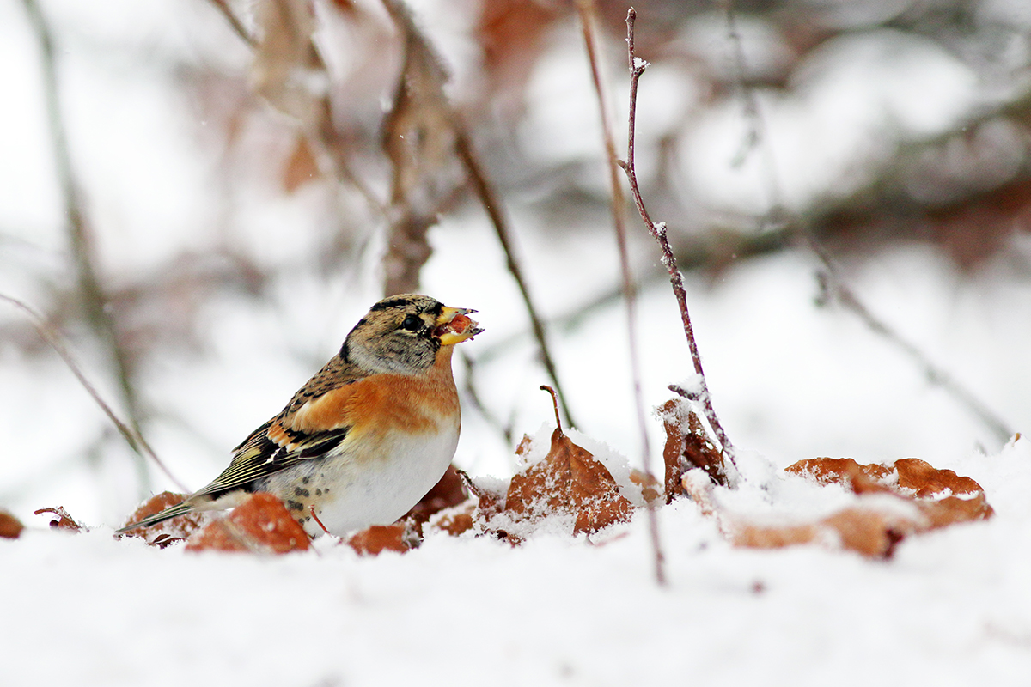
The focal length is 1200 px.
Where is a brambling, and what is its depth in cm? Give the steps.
Pixel: (356, 427)
Opposite edges: (118, 531), (476, 325)
Size in the image = √((476 − 118)² + (531 − 325)²) = 413 px
Physical size ≈ 14.3 cm
Depth = focal length × physical size ÷ size in the image = 1200 × 14.3 ÷ 413 = 41.5 cm
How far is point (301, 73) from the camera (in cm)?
43.7
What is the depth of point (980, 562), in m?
0.238
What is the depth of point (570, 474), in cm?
32.3
